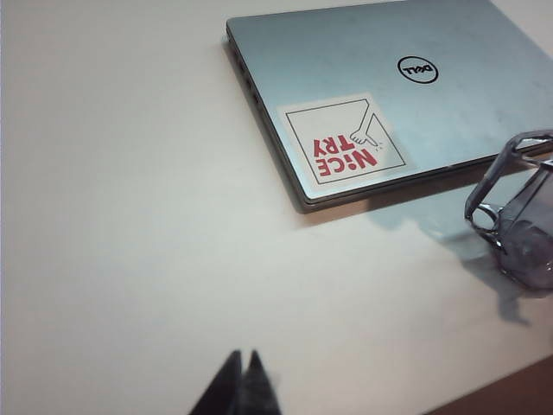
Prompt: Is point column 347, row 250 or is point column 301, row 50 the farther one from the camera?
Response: Point column 301, row 50 is further.

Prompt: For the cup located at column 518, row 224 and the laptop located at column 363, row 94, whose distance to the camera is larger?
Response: The laptop.

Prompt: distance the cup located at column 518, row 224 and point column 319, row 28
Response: Estimated: 267 millimeters.

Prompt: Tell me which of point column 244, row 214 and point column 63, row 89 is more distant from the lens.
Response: It would be point column 63, row 89.

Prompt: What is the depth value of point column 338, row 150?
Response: Depth: 315 millimeters.

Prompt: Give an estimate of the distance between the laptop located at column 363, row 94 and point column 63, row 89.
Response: It comes to 265 millimeters.

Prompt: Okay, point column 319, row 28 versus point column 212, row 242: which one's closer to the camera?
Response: It's point column 212, row 242.

